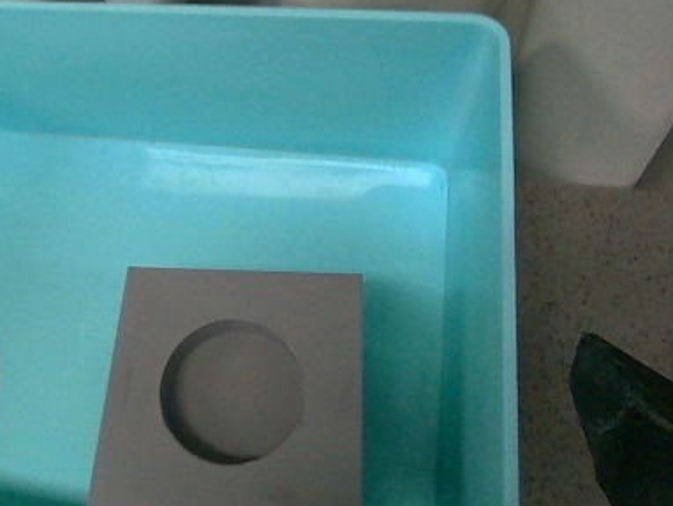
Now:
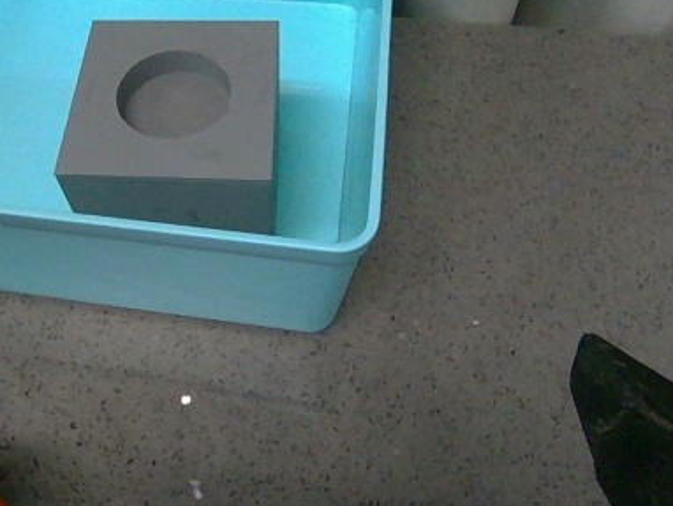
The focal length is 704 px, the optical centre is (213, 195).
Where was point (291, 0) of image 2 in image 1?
[367, 160]
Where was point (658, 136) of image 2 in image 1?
out of view
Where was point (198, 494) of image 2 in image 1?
out of view
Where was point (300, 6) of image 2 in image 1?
[379, 169]
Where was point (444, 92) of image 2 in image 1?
[562, 291]
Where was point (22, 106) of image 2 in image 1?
[54, 305]
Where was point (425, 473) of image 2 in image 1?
out of view
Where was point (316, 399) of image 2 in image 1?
out of view
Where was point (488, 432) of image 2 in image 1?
out of view
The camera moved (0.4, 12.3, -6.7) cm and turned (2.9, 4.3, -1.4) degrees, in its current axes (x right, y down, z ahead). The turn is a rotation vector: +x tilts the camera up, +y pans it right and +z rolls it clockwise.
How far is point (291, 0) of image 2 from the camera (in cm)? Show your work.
Match in image 1: (367, 160)
Lens distortion: small
With the camera's turn undone = (367, 160) rotated by (-2.9, -4.3, 1.4) degrees = (313, 199)
Disparity in y = 199 − 0 = 199 px
Pixels from centre = 199 − 195 = 4 px
Depth = (focal length × move down − pixels from centre × move ahead) ÷ disparity = (704 × 12.3 − 4 × (-6.7)) ÷ 199 = (8659.2 − (-26.8)) ÷ 199 = 8686 ÷ 199 = 43.6 cm
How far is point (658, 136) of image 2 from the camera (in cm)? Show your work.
Match in image 1: out of view, so can't triangulate
Depth by eye ≈ 37.1 cm
